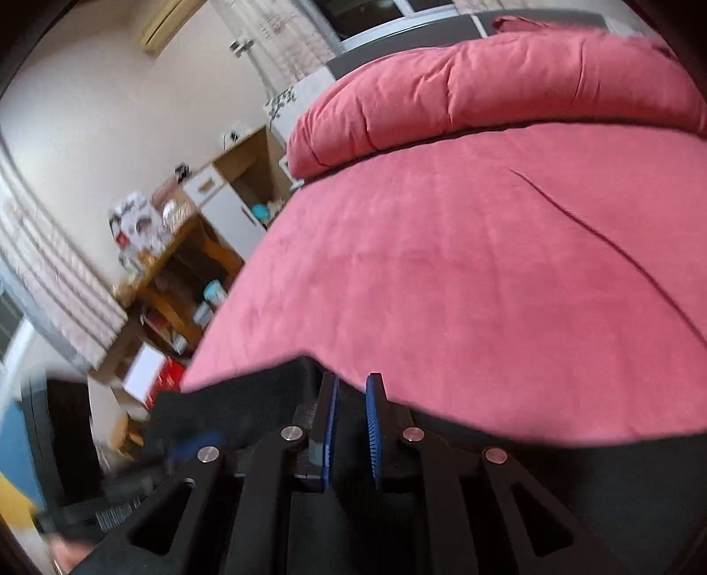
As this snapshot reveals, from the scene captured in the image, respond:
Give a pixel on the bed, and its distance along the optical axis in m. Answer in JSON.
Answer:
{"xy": [464, 288], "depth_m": 0.202}

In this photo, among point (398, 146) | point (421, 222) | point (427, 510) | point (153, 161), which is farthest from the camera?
point (153, 161)

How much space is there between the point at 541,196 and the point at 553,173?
0.201 feet

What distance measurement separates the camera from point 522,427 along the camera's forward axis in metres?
0.119

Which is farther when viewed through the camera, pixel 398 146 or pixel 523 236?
pixel 398 146

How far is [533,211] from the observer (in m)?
0.209

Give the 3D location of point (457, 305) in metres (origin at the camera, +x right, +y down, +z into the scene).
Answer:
(0.080, -0.001, 0.196)

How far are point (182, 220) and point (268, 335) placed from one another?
1174mm

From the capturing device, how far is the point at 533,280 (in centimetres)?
17.1

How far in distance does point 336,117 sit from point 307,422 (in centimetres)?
57.3

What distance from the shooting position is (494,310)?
176 mm

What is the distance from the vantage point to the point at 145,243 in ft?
3.426

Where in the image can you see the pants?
(265, 398)

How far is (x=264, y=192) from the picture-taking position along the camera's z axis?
6.896 ft

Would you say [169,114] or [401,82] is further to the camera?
[169,114]

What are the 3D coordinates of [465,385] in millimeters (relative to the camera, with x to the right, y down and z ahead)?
(71, 49, 155)

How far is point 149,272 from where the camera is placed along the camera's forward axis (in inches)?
37.23

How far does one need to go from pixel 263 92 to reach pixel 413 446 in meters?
2.196

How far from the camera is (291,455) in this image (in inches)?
2.87
